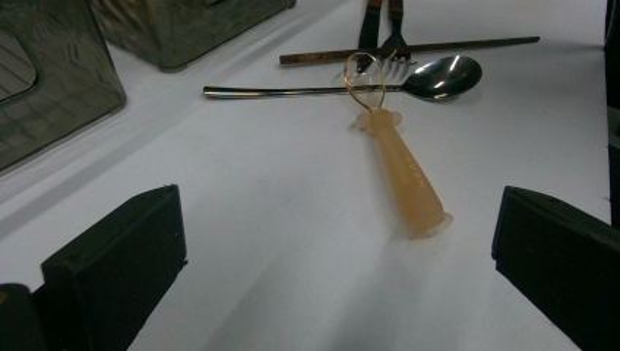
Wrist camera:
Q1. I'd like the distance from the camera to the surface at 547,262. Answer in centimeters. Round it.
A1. 7 centimeters.

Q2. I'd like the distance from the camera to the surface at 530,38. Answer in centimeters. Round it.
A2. 29 centimeters.

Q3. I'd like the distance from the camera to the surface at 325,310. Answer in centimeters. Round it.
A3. 12 centimeters.

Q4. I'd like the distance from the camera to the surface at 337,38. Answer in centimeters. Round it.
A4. 25 centimeters.

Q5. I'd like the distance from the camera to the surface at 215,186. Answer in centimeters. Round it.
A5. 15 centimeters.

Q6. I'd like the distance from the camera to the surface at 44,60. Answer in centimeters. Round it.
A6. 14 centimeters.

